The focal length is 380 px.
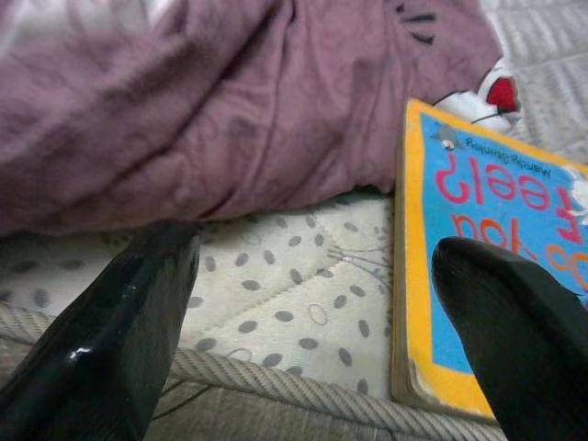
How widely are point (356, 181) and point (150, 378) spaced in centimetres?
15.1

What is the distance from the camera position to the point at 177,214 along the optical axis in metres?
0.144

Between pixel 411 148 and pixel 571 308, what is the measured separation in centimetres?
17.3

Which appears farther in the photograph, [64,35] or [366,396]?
[366,396]

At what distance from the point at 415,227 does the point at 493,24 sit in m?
0.364

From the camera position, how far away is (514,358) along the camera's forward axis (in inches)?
2.69

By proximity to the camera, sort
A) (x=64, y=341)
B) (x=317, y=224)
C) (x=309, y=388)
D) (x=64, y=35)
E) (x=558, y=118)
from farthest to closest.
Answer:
(x=558, y=118), (x=317, y=224), (x=309, y=388), (x=64, y=35), (x=64, y=341)

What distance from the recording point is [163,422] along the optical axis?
0.463 ft

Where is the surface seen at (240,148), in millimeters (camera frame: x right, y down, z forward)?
(-21, -28, 146)

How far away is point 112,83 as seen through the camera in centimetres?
11.2

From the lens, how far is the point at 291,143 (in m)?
0.160

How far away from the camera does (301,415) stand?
0.475 feet

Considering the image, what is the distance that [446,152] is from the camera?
233mm

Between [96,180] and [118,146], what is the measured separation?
1.3 cm

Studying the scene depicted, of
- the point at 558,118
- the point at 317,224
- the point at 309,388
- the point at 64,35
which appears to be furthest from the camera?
the point at 558,118

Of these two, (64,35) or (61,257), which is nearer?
(64,35)

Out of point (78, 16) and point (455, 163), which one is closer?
point (78, 16)

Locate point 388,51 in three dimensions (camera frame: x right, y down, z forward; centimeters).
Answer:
(5.1, -9.1, 20.3)

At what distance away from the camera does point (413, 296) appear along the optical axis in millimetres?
172

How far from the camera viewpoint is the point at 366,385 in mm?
155

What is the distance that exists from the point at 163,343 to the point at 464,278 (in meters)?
0.068

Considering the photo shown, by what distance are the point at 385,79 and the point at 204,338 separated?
15.9 cm

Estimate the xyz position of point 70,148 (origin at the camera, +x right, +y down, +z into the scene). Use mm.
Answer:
(-65, -21, 108)
